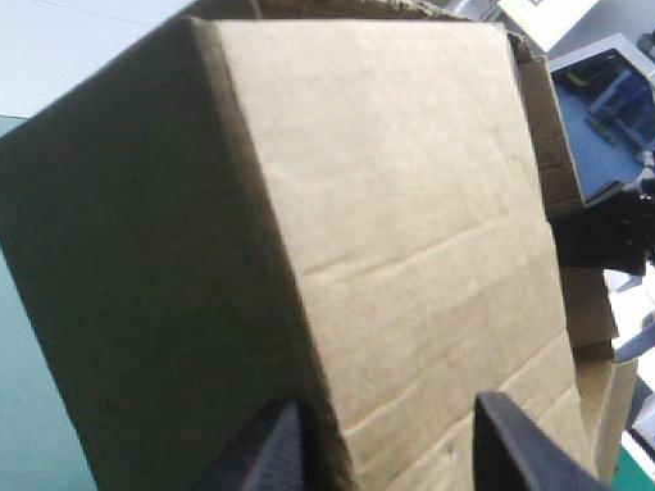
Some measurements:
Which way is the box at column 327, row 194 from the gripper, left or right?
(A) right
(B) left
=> (B) left
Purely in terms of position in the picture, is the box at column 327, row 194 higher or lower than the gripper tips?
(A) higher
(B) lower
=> (A) higher
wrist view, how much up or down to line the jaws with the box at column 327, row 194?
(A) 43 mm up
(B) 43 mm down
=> (A) 43 mm up
